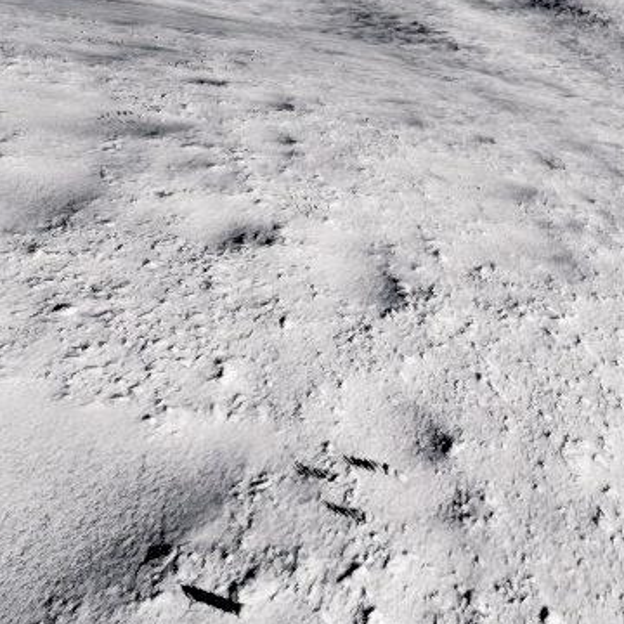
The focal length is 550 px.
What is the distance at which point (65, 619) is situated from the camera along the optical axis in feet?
5.99

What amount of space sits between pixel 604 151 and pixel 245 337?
11.0 m

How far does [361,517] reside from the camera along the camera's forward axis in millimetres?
2303

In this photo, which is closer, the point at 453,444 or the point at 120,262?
the point at 453,444

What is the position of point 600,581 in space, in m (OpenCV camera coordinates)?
(1.25, 1.16, 2.24)

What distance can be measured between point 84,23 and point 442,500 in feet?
31.9

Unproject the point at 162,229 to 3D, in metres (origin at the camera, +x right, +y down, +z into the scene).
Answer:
(-0.96, -0.55, 3.86)

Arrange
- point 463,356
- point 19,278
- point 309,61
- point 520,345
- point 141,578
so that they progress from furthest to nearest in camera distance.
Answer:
1. point 309,61
2. point 520,345
3. point 463,356
4. point 19,278
5. point 141,578

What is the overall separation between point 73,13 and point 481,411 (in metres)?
10.5

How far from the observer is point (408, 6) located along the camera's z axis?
240ft

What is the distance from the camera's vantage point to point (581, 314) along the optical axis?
4.20 m

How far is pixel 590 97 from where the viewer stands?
28.4 m

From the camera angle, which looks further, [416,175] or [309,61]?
[309,61]

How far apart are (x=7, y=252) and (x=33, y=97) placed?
265 cm

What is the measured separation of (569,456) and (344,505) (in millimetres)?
1349

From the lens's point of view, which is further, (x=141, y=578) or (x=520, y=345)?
(x=520, y=345)

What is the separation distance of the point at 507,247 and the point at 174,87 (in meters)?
4.20

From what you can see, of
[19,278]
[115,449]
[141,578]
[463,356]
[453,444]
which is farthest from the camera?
[463,356]

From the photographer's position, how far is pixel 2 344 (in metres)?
2.73

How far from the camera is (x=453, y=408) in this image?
2.97 meters

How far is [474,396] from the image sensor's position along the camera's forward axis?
309 cm

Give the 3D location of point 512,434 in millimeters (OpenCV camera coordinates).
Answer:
(1099, 665, 2895)

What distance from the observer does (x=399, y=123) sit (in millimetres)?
7801
